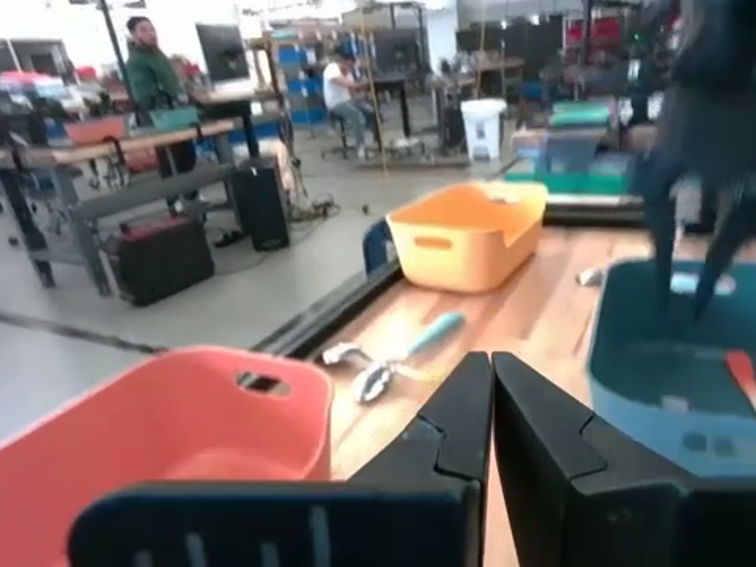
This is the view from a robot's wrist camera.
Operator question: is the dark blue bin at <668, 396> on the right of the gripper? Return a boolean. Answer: True
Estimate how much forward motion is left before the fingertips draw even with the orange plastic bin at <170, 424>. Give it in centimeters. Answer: The orange plastic bin at <170, 424> is 19cm ahead.
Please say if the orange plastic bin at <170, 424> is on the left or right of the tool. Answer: left
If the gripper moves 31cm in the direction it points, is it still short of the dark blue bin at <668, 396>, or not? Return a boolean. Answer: False
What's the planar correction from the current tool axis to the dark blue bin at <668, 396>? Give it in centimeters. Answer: Move 15cm right and 14cm down.
